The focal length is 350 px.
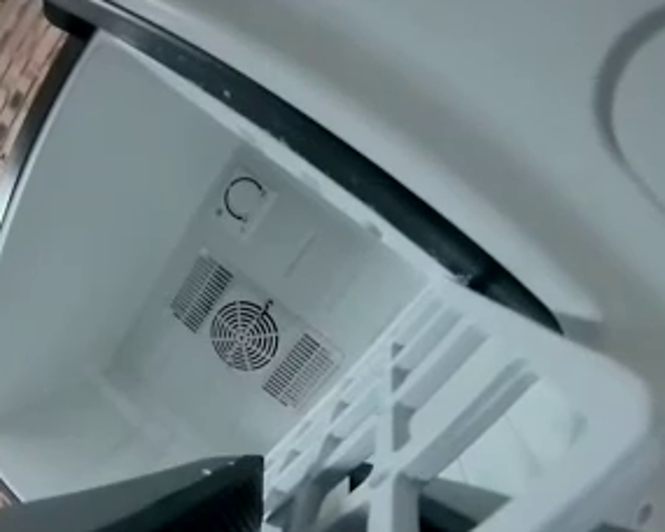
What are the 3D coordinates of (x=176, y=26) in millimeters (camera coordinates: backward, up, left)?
(-81, 65, 41)

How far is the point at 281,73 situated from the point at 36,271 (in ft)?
0.865

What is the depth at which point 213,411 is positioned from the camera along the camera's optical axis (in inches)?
15.78

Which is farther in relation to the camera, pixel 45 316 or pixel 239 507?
pixel 45 316

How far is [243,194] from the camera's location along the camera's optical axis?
37.0cm

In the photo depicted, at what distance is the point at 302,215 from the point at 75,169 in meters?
0.215

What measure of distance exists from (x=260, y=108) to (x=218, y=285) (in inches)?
12.33

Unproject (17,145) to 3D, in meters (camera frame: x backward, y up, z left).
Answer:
(-0.174, 0.082, 0.200)

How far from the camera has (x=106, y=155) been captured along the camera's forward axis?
0.717ft

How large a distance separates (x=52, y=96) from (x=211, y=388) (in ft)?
1.127

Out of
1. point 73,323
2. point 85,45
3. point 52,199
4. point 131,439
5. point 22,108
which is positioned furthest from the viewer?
point 22,108

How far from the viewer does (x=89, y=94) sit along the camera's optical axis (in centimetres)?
17.8

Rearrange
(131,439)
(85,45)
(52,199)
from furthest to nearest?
(131,439) > (52,199) > (85,45)

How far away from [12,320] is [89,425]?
0.169 m

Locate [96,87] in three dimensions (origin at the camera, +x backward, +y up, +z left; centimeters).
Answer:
(-17.9, 11.2, 14.1)

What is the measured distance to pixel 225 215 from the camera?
0.375 m

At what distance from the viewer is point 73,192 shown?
0.700 ft

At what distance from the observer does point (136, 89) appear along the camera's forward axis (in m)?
0.203

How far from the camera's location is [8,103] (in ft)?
1.820

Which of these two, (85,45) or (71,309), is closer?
(85,45)

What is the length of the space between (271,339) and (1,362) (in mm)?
269

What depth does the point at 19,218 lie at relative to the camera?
18.5 cm

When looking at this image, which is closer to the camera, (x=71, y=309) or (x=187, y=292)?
(x=71, y=309)
